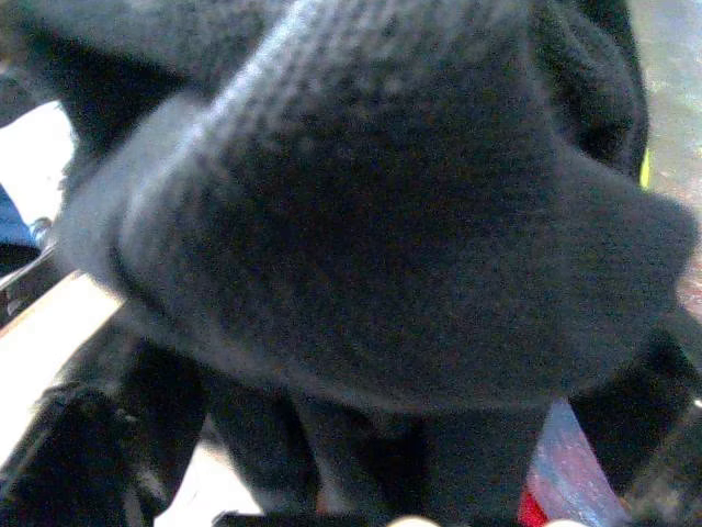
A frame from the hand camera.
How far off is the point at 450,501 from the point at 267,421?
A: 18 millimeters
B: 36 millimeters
B

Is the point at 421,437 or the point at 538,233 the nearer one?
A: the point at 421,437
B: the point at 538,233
B

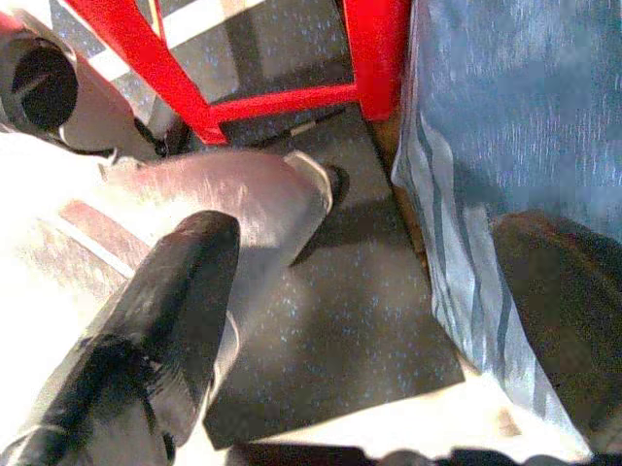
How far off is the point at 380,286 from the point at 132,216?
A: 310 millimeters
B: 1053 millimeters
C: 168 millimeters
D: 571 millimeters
D

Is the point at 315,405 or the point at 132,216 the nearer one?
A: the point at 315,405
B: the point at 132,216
B

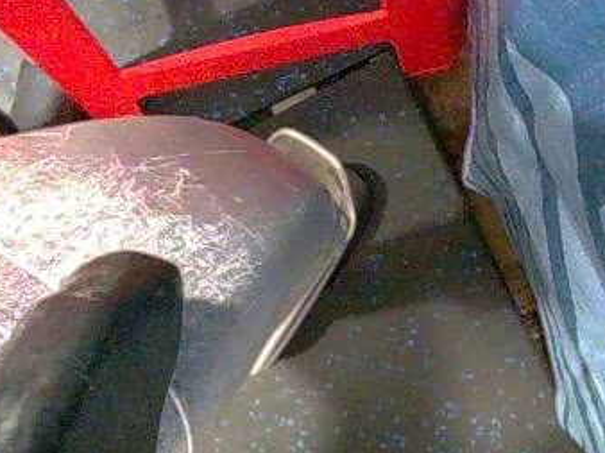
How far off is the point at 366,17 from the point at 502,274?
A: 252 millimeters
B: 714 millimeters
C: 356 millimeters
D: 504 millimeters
A

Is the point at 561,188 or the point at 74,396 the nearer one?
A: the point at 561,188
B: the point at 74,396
B

